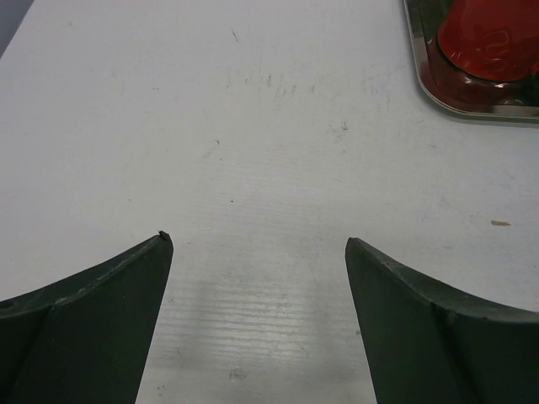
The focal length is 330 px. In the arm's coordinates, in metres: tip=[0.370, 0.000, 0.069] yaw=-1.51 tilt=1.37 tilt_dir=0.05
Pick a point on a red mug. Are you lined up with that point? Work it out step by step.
Red mug: pixel (487, 37)
Spot straight below the gripper: (257, 278)
Gap right in the picture ≈ 0.171 m
Gap up in the picture ≈ 0.178 m
Picture right, in the arm's axes = (cos(yaw), sin(yaw)) = (cos(-1.51), sin(-1.51)) = (0.061, -0.998)
Picture up, in the arm's axes = (-sin(yaw), cos(yaw)) = (0.998, 0.061)
Move = gap right * picture right + gap up * picture up = 0.171 * (0.061, -0.998) + 0.178 * (0.998, 0.061) = (0.188, -0.160) m
Goal = tip + move = (0.370, 0.000) + (0.188, -0.160) = (0.558, -0.160) m
Distance to move = sqrt(0.188^2 + (-0.160)^2) = 0.247 m
Lined up (within 0.02 m)? 0.247 >= 0.02, so no
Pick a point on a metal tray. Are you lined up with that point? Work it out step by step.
Metal tray: pixel (474, 97)
Spot straight below the gripper: (257, 278)
Gap right in the picture ≈ 0.169 m
Gap up in the picture ≈ 0.146 m
Picture right, in the arm's axes = (cos(yaw), sin(yaw)) = (cos(-1.51), sin(-1.51)) = (0.061, -0.998)
Picture up, in the arm's axes = (-sin(yaw), cos(yaw)) = (0.998, 0.061)
Move = gap right * picture right + gap up * picture up = 0.169 * (0.061, -0.998) + 0.146 * (0.998, 0.061) = (0.156, -0.160) m
Goal = tip + move = (0.370, 0.000) + (0.156, -0.160) = (0.526, -0.160) m
Distance to move = sqrt(0.156^2 + (-0.160)^2) = 0.223 m
Lined up (within 0.02 m)? 0.223 >= 0.02, so no
